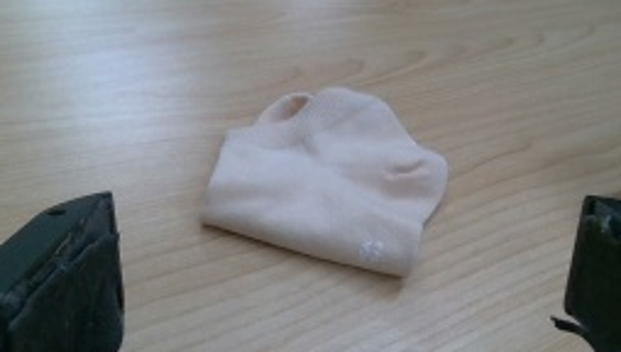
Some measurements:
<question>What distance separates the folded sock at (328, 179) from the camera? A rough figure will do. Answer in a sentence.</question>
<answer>The folded sock at (328, 179) is at a depth of 21 cm.</answer>
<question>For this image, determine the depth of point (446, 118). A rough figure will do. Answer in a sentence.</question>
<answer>The z-distance from the camera to point (446, 118) is 29 cm.</answer>
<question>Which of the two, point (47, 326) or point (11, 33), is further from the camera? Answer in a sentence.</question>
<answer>In terms of distance to the camera, between point (47, 326) and point (11, 33) the larger belongs to point (11, 33).</answer>
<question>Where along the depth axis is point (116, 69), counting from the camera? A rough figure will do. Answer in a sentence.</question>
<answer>The distance from the camera to point (116, 69) is 26 cm.</answer>
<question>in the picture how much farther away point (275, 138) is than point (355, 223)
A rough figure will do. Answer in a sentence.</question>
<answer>Measured from the camera, point (275, 138) sits behind point (355, 223) by 3 cm.</answer>
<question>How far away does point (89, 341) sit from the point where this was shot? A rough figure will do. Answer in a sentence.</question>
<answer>The depth of point (89, 341) is 8 cm.</answer>
